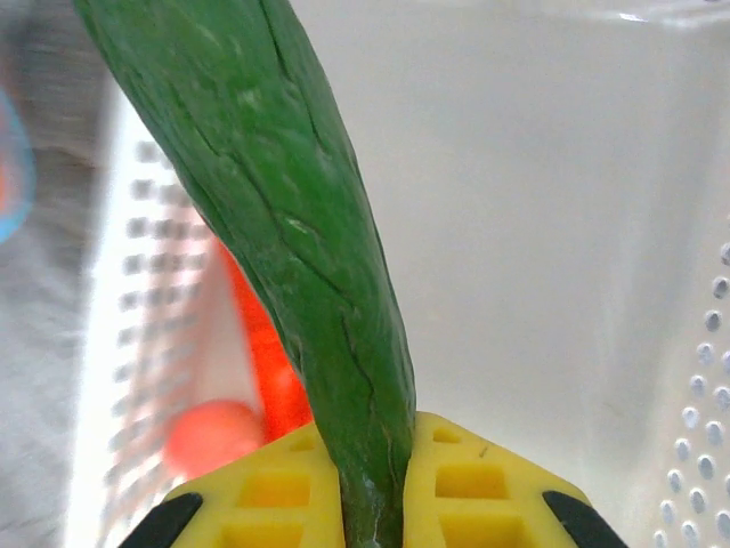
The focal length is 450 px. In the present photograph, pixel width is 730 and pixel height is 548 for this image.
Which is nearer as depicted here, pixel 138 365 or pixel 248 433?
pixel 138 365

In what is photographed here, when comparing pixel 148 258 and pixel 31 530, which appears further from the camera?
pixel 31 530

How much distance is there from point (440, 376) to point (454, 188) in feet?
0.312

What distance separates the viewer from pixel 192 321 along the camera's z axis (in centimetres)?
22.3

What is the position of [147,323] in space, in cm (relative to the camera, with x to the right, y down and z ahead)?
(-9.3, 2.1, 18.9)

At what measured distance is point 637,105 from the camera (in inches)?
8.21

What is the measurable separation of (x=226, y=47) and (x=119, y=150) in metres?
0.126

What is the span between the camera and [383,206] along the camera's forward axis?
0.739 ft

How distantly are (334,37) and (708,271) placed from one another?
0.210m

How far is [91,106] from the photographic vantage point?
0.245m

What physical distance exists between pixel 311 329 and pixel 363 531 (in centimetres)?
3.9

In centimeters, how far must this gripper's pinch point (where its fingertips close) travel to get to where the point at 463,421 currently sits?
14.9

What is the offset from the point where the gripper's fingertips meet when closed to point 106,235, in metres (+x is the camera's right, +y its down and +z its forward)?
(-0.095, -0.049, 0.066)

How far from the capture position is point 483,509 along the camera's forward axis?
0.059 m

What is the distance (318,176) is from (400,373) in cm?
3.6

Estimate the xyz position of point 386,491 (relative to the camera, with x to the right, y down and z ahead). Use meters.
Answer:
(0.003, 0.037, 0.077)

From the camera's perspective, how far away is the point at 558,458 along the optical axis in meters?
0.224

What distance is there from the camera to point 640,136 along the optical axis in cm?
20.9

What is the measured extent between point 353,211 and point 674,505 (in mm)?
226

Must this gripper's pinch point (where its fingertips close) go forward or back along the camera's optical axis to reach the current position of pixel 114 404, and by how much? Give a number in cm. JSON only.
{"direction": "forward", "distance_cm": 8.2}

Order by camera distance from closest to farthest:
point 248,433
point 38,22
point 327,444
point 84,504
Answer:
1. point 327,444
2. point 84,504
3. point 248,433
4. point 38,22

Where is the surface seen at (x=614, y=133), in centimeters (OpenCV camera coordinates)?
(11.8, -6.7, 21.0)

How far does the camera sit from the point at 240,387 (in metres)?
0.242

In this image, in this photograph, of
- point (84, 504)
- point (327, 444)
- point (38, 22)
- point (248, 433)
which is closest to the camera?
point (327, 444)

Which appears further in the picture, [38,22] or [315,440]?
[38,22]

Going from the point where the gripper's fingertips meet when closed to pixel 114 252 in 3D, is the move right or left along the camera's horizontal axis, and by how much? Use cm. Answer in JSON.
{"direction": "left", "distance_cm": 9.4}

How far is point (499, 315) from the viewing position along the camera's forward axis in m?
0.223
